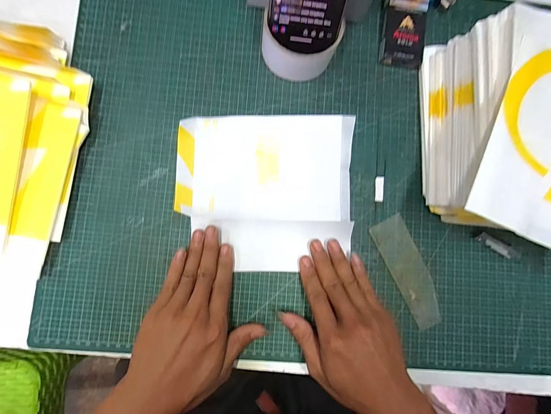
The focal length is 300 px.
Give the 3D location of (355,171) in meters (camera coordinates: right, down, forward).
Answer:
(0.091, -0.040, 0.349)

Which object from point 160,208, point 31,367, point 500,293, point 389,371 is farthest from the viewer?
point 31,367

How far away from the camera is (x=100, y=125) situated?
0.323m

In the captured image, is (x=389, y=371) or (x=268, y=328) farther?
(x=268, y=328)

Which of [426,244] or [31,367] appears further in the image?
[31,367]

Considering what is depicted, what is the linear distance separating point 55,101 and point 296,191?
0.856 ft

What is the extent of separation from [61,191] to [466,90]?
42.7 cm

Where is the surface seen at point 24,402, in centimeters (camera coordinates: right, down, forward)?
(-40.1, 31.2, 46.5)

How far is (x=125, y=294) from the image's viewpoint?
1.006 feet

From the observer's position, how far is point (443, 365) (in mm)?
338

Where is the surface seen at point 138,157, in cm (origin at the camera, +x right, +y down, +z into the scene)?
(-15.1, -5.4, 32.5)

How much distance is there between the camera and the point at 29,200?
0.927 feet

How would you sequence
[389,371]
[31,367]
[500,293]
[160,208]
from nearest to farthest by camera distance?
[389,371]
[160,208]
[500,293]
[31,367]

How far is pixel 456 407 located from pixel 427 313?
0.885 metres

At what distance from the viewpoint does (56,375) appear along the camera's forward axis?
1.675ft

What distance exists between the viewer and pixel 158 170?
0.324 meters

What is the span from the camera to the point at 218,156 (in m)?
0.324

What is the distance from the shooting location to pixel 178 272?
11.82 inches

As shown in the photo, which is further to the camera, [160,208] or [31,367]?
[31,367]

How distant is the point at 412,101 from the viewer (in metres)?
0.369

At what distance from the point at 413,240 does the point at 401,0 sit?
281 millimetres

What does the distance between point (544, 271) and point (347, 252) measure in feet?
0.768

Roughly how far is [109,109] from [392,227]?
13.53 inches
